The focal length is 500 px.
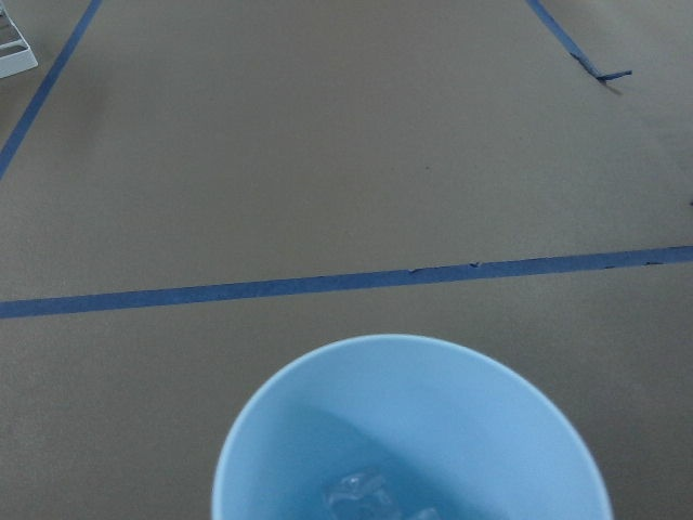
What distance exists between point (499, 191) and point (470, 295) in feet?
0.26

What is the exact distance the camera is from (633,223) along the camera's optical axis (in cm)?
27.0

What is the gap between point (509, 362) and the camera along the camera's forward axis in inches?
8.52

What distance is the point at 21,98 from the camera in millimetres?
362

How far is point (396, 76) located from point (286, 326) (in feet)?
0.76

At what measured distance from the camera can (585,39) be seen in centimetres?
40.8

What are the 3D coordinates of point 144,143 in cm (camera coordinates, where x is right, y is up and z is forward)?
(-13.0, 7.7, 32.4)

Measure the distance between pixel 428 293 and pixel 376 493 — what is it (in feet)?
0.32

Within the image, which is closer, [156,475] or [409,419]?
[409,419]

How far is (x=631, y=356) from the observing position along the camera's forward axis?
0.22 m

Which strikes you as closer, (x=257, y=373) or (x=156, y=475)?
(x=156, y=475)

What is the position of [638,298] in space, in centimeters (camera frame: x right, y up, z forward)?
(13.8, -1.7, 23.8)

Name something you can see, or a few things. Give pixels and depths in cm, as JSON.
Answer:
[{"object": "cup", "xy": [410, 434], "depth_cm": 16.6}]

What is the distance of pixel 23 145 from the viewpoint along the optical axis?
0.32m

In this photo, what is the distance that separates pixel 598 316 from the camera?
9.10 inches

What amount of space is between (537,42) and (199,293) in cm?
33.7

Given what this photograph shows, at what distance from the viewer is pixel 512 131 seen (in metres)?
0.33
